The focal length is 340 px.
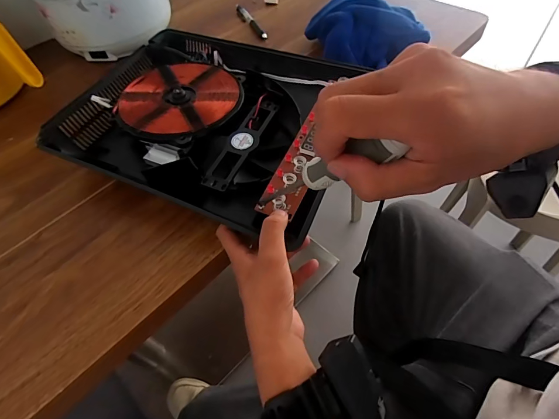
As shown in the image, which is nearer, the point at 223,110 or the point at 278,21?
the point at 223,110

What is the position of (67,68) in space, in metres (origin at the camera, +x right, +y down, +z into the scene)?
(-0.359, -0.239, 0.573)

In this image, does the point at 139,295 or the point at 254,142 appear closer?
the point at 139,295

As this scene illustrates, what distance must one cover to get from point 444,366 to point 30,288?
47.7cm

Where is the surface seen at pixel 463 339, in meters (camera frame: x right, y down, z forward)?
(0.240, 0.170, 0.442)

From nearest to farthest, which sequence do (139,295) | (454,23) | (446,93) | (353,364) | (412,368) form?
(446,93) < (353,364) < (139,295) < (412,368) < (454,23)

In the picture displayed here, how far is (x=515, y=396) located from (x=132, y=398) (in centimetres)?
93.9

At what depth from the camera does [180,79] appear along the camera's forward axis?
459 millimetres

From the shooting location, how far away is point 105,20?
1.750ft

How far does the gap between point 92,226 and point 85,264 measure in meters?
0.05

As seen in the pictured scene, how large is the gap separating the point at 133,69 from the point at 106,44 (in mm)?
126

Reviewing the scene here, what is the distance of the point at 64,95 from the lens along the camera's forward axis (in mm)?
534

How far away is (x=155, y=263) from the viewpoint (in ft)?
1.14

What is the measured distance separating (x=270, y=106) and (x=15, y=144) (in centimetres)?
36.5

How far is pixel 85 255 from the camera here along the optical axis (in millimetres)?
360

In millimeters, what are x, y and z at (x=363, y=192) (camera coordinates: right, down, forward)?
(45, -9, 183)

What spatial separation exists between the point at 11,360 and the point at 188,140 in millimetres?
265

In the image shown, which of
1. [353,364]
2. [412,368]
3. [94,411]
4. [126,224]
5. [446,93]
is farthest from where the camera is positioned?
[94,411]

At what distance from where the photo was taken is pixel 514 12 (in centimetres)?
107.0

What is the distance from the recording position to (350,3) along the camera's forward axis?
503 millimetres

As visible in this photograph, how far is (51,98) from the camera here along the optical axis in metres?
0.53

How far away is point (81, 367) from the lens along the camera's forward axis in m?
0.29

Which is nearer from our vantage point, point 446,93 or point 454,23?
point 446,93
